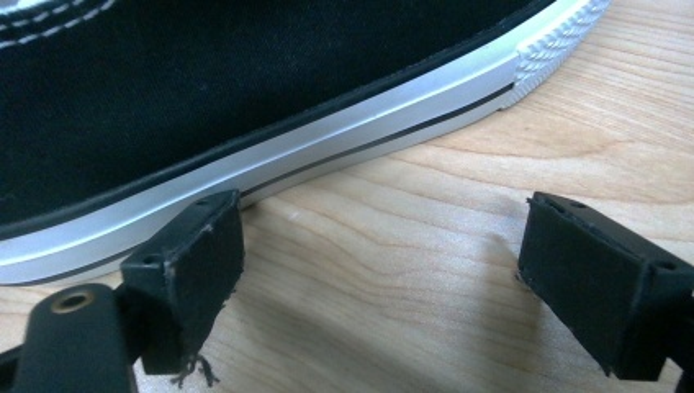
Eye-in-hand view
pixel 616,182/pixel 33,131 closer to camera ... pixel 33,131
pixel 110,246–pixel 151,223 distance (millimeters) ... 14
true distance pixel 616,182 to pixel 356,82 (millimeters) ... 90
pixel 151,223 camera distance (millimeters) ... 80
pixel 356,82 distance from viewpoint (millimeters) ... 89
estimated depth of pixel 110,246 (millimeters) ... 85
range to pixel 202,164 (millimeters) ... 83
